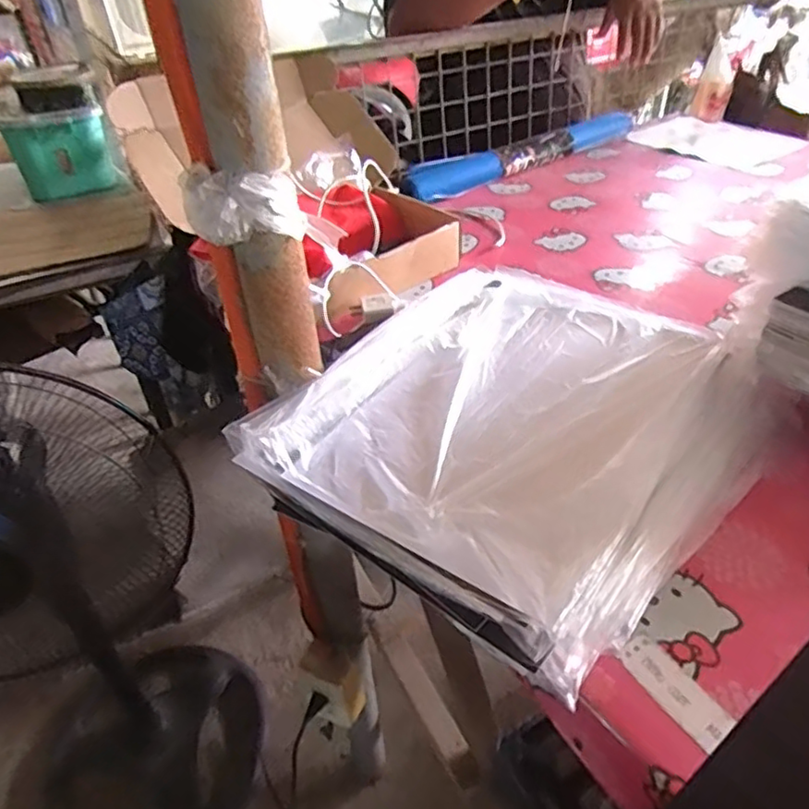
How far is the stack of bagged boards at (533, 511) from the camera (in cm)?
57.9
